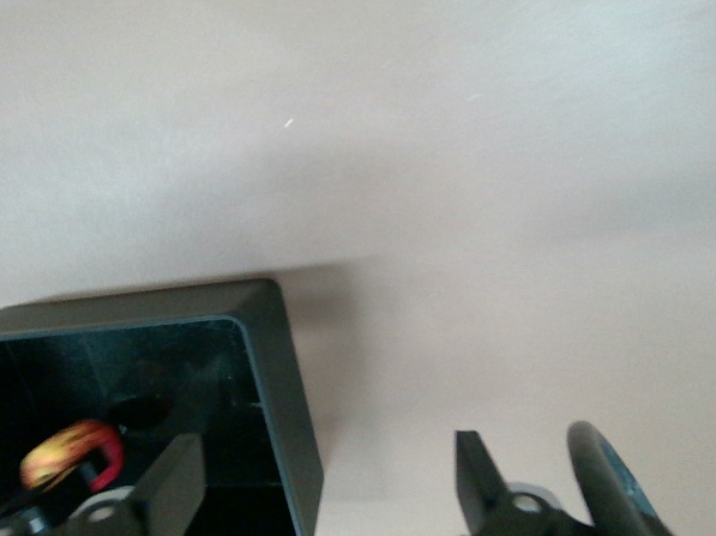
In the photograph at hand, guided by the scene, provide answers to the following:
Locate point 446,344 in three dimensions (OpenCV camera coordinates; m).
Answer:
(0.076, 0.066, 0.397)

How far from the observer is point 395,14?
32.5 centimetres

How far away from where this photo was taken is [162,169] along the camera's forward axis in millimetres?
387

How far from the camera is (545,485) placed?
424mm

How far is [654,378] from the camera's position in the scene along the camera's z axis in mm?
376

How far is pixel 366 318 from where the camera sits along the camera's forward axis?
0.401 metres

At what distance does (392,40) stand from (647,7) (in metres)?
0.166

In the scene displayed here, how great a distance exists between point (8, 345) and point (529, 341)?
0.482 meters

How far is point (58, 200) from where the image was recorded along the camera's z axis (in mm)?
405

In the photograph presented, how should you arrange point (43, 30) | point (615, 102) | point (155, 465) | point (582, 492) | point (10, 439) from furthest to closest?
1. point (10, 439)
2. point (43, 30)
3. point (615, 102)
4. point (155, 465)
5. point (582, 492)

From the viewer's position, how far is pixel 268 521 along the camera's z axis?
424 mm

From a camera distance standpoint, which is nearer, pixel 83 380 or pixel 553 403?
pixel 553 403

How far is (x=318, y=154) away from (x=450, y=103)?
0.106 meters

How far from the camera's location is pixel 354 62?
0.339 meters

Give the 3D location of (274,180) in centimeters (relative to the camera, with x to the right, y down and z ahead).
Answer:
(-6.8, -7.1, 37.6)

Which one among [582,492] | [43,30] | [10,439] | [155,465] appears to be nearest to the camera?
[582,492]

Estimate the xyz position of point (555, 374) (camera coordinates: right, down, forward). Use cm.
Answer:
(16.7, 9.0, 38.9)

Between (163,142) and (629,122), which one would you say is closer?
(629,122)

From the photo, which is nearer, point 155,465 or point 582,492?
point 582,492

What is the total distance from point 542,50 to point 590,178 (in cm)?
9.6

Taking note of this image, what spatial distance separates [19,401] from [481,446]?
482 mm

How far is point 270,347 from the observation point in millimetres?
340

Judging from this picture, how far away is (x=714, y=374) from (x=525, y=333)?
5.95 inches
